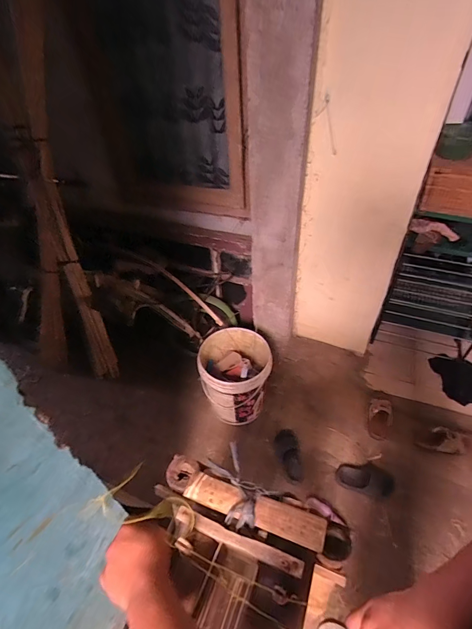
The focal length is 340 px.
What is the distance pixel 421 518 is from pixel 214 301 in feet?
4.07

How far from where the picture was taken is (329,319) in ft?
5.68

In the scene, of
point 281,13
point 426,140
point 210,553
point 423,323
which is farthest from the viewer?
point 423,323

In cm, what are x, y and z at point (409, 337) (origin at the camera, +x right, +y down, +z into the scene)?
(95.4, 12.6, 185.3)

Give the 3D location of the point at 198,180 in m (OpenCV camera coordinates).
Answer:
(-0.176, -0.629, 1.573)

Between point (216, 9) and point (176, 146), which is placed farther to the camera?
point (176, 146)

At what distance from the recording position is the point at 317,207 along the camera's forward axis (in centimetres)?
136.0

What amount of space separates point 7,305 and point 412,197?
2012 mm

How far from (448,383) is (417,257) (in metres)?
0.67

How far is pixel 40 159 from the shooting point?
137.6cm

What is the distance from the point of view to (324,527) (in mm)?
472

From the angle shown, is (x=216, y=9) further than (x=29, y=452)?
Yes

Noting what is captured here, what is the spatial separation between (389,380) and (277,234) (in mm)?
1003

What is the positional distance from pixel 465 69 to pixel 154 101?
1.39m

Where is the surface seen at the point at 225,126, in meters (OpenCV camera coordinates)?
(-0.043, -0.744, 1.333)

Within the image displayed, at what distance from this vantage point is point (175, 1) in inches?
42.48

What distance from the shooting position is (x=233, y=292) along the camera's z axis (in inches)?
67.80

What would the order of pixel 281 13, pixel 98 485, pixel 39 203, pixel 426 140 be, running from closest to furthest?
1. pixel 98 485
2. pixel 281 13
3. pixel 426 140
4. pixel 39 203

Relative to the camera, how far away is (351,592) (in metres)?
1.13

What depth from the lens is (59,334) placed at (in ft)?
5.90

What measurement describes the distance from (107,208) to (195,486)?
1405 millimetres

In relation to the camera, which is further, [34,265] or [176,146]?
[34,265]

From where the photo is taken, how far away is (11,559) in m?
0.52
